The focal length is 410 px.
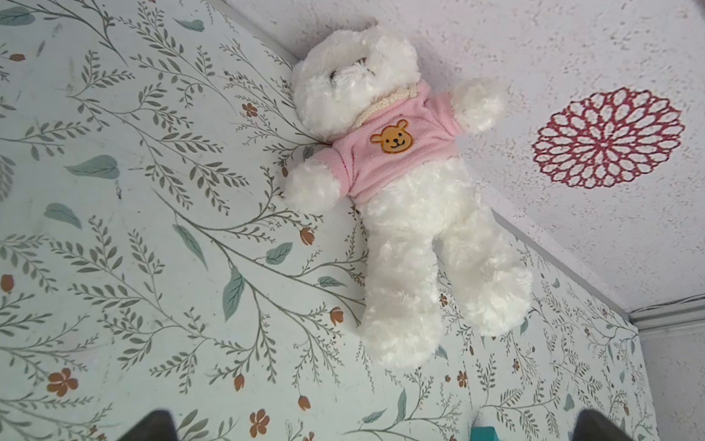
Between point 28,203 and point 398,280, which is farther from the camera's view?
point 398,280

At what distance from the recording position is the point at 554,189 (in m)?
0.57

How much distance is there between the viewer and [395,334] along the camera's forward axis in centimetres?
31.9

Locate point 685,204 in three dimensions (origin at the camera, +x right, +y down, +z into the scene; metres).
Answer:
(0.469, -0.021, 0.537)

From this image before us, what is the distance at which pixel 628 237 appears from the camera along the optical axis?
0.61 meters

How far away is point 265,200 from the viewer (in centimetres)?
37.3

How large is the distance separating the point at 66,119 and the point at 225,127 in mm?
114

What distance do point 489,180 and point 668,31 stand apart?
26.9cm

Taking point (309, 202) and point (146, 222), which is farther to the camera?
point (309, 202)

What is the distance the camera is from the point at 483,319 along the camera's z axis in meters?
0.35

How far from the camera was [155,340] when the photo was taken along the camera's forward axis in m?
0.29

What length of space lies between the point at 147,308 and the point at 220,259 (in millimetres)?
60

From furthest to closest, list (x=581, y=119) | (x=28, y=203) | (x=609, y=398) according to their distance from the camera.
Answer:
(x=609, y=398), (x=581, y=119), (x=28, y=203)

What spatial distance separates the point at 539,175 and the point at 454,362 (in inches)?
11.05

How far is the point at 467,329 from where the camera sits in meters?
0.47

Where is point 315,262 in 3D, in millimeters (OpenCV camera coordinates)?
(-33, 36, 383)

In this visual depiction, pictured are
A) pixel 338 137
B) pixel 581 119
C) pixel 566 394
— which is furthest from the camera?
pixel 566 394

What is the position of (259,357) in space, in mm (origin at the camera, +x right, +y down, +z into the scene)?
(-71, 98, 327)

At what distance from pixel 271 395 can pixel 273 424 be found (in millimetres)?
19

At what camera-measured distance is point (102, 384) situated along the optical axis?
26.7 centimetres

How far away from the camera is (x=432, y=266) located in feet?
1.22

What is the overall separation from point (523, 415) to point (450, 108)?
1.139ft
